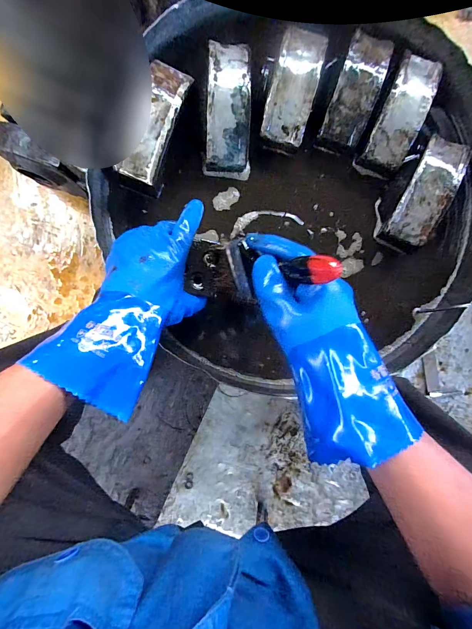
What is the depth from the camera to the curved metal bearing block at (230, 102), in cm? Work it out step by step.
Opposite edges: (232, 45), (226, 178)
Real span across the line of sight ≈ 19.1 cm
Apparent span = √((232 - 226)² + (178 - 45)²) = 133 px
Focal length ≈ 310 px
Depth = focal length · real span / apparent span = 310 · 19.1 / 133 = 44.5 cm
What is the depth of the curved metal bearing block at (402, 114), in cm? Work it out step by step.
Opposite edges: (428, 59), (372, 175)
Real span across the line of sight ≈ 18.5 cm
Apparent span = √((428 - 372)² + (175 - 59)²) = 129 px
Depth = focal length · real span / apparent span = 310 · 18.5 / 129 = 44.5 cm
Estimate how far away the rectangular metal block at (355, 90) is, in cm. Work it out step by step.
Opposite edges: (374, 37), (334, 151)
Real span across the line of sight ≈ 17.2 cm
Apparent span = √((374 - 334)² + (151 - 37)²) = 121 px
Depth = focal length · real span / apparent span = 310 · 17.2 / 121 = 44.1 cm
